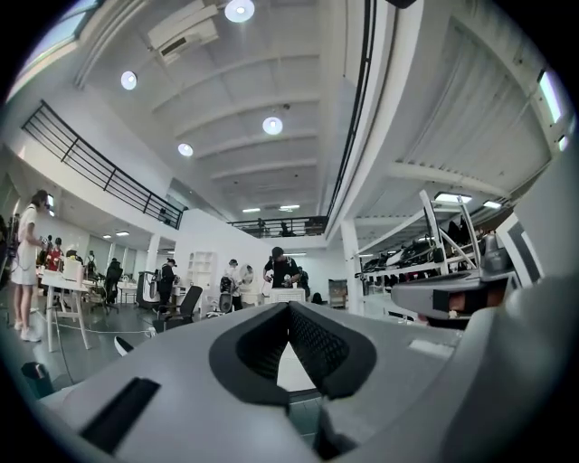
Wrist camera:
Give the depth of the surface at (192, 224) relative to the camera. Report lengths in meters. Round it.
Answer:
4.33 m
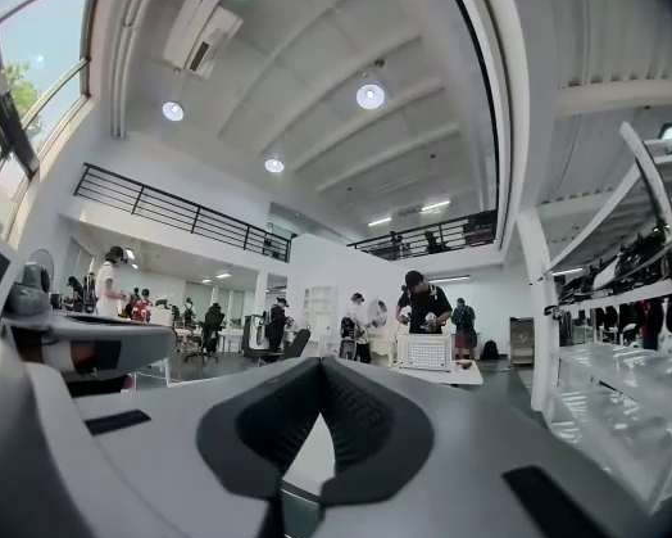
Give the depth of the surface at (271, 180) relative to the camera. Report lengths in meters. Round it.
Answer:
5.87 m
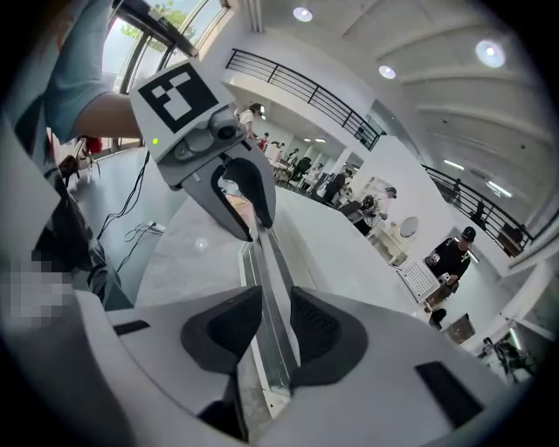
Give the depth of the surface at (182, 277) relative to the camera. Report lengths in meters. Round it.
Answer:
0.28 m
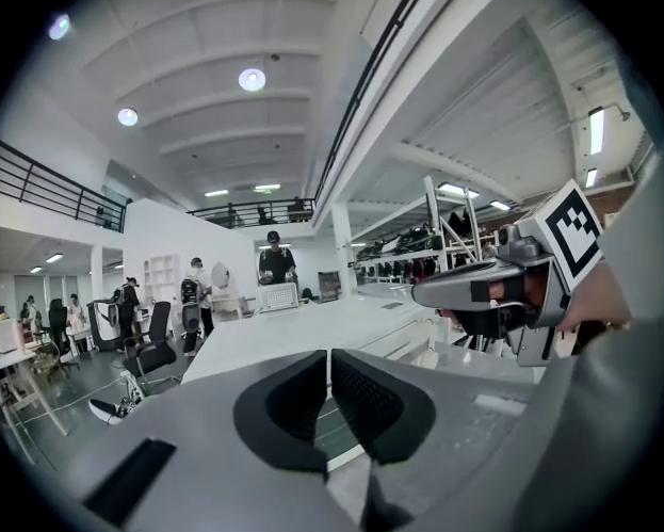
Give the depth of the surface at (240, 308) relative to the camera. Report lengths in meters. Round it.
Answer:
2.98 m
